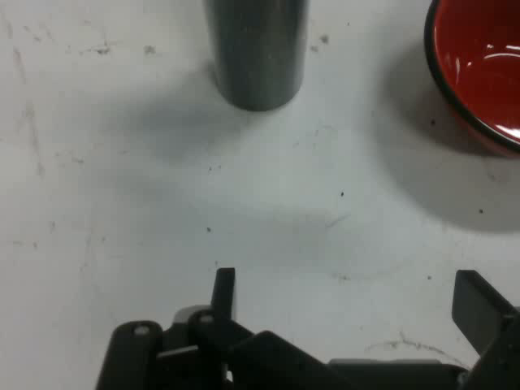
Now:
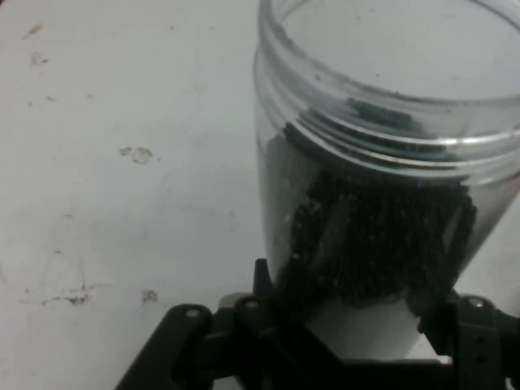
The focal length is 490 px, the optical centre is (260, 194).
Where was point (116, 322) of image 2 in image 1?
[128, 64]
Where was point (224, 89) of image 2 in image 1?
out of view
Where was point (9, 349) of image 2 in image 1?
[61, 78]
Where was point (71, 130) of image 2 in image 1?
out of view
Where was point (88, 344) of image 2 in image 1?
[112, 76]
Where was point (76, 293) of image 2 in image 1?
[101, 47]
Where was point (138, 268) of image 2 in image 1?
[141, 33]
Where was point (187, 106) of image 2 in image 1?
out of view
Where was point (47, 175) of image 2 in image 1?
out of view
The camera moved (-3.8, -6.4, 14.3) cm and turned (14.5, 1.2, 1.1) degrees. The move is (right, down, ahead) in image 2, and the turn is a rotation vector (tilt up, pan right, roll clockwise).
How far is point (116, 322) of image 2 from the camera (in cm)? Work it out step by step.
In image 1: (128, 64)
Lens distortion: small
Without the rotation = (128, 64) rotated by (-14.5, -1.2, -1.1) degrees = (120, 193)
Disparity in y = 193 - 322 = -129 px
Pixels from centre = 193 - 194 = -1 px
Depth = (focal length · move down - pixels from centre · move ahead) / disparity = (490 · (-6.4) - (-1) · 14.3) / (-129) = (-3136 - (-14.3)) / (-129) = -3121.7 / (-129) = 24.2 cm
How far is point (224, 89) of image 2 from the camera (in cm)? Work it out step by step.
In image 1: out of view, so can't triangulate
Estimated depth ≈ 34.7 cm
